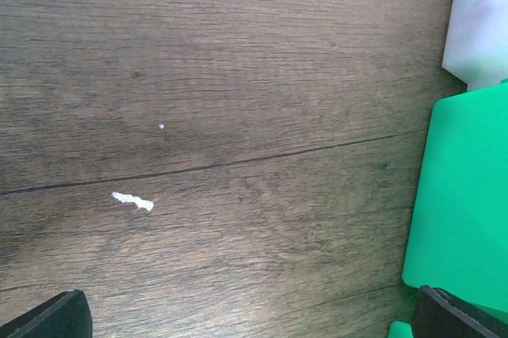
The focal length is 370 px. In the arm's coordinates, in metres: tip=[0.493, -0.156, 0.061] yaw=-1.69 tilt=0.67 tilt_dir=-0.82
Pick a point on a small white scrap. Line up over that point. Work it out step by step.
Small white scrap: at (125, 198)
Going straight down, the gripper lands at: (193, 277)
Gap right in the image ~ -0.025 m
Gap up in the image ~ 0.030 m
Image right, in the arm's axes = (cos(yaw), sin(yaw)) = (cos(-1.69), sin(-1.69)) = (-0.119, -0.993)
Image up, in the arm's axes = (-sin(yaw), cos(yaw)) = (0.993, -0.119)
Move = gap right * image right + gap up * image up = -0.025 * (-0.119, -0.993) + 0.030 * (0.993, -0.119) = (0.033, 0.021) m
Target = tip + move = (0.493, -0.156) + (0.033, 0.021) = (0.526, -0.135) m
Length of the move = sqrt(0.033**2 + 0.021**2) = 0.039 m
Lined up before moving (within 0.02 m)? 0.039 >= 0.02, so no
